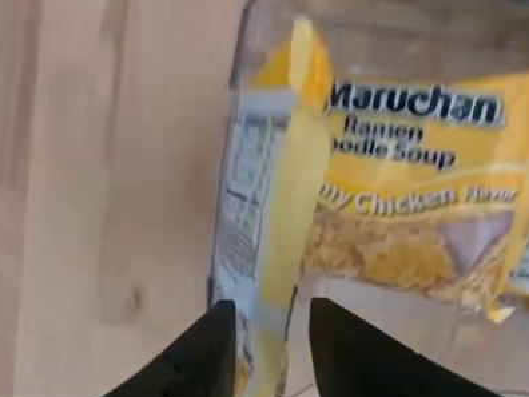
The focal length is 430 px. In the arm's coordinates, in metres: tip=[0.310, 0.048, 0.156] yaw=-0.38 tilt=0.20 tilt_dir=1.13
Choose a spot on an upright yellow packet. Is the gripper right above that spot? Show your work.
Upright yellow packet: at (259, 266)
Going straight down, the gripper lands at: (268, 305)
Gap right in the picture ≈ -0.002 m
Gap up in the picture ≈ 0.011 m
Picture right, in the arm's axes = (cos(yaw), sin(yaw)) = (cos(-0.38), sin(-0.38)) = (0.929, -0.371)
Picture up, in the arm's axes = (-sin(yaw), cos(yaw)) = (0.371, 0.929)
Move = gap right * picture right + gap up * picture up = -0.002 * (0.929, -0.371) + 0.011 * (0.371, 0.929) = (0.002, 0.011) m
New position = tip + move = (0.310, 0.048) + (0.002, 0.011) = (0.312, 0.059) m
Length of the move = sqrt(0.002^2 + 0.011^2) = 0.011 m
Lined up (within 0.02 m)? 0.011 < 0.02, so yes
